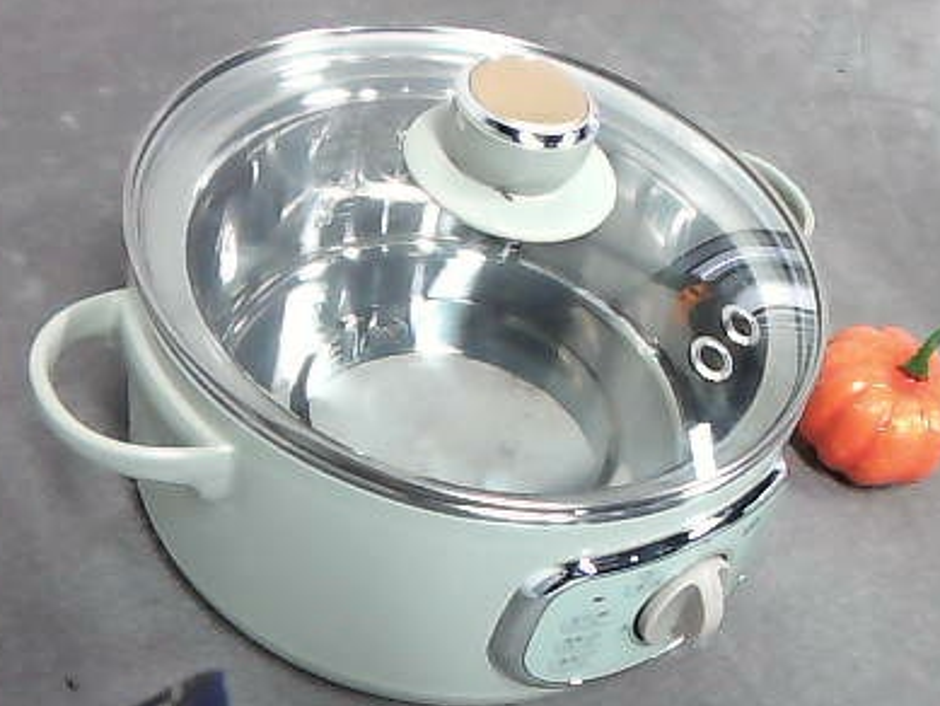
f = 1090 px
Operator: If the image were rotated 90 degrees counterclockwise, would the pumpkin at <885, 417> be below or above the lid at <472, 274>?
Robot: above
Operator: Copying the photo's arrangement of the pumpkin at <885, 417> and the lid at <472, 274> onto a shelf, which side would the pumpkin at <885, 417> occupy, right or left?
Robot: right
